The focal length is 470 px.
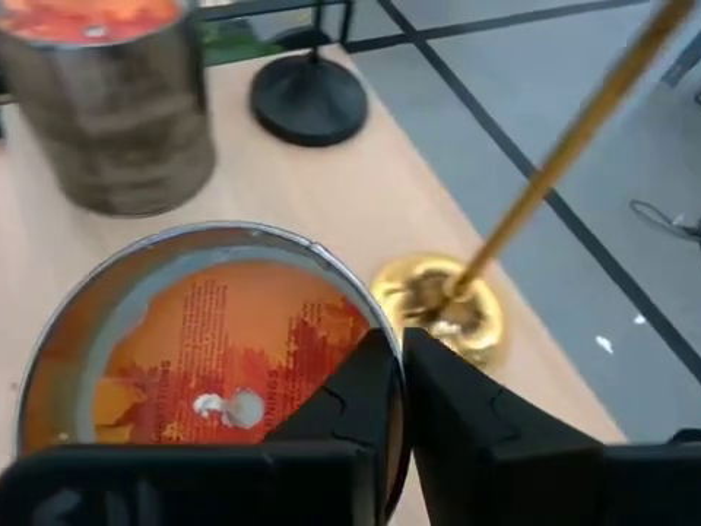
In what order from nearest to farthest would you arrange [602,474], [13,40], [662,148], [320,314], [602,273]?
[602,474] → [320,314] → [13,40] → [602,273] → [662,148]

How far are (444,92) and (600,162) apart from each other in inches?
26.15

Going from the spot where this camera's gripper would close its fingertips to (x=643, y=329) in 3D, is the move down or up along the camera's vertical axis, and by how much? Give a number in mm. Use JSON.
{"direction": "down", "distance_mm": 184}

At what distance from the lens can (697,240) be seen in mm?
1671

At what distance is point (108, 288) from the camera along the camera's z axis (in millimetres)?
121

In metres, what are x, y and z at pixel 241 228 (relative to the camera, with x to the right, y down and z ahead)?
(-0.028, -0.009, 0.119)

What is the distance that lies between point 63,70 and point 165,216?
8.0 centimetres

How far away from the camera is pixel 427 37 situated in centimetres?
208.3

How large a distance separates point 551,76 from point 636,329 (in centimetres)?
120.7

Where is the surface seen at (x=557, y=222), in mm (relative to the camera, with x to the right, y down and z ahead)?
(708, -138, 1617)

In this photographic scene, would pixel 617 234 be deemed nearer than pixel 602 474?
No

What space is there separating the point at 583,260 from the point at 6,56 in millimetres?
1642

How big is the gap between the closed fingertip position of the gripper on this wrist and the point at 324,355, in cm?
2.1

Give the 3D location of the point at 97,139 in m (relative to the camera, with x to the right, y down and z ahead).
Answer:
(-0.095, -0.046, 0.175)

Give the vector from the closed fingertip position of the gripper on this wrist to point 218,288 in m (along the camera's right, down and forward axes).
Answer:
(-0.045, -0.012, 0.016)

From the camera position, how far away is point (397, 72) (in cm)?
191.7

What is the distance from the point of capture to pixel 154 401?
12.1 centimetres

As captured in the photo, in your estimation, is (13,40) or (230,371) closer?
(230,371)

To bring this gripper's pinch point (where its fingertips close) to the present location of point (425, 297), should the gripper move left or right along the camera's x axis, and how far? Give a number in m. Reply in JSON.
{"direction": "right", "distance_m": 0.022}

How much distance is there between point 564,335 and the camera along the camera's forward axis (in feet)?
4.508

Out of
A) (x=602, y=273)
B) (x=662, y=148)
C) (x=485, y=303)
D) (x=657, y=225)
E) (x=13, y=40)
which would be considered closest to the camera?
(x=13, y=40)

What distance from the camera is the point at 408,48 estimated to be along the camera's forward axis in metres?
2.011

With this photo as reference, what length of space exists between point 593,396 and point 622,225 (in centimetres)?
169.3

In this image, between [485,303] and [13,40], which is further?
[485,303]

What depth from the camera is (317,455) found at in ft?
0.112

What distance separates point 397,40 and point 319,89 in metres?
1.996

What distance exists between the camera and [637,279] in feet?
5.016
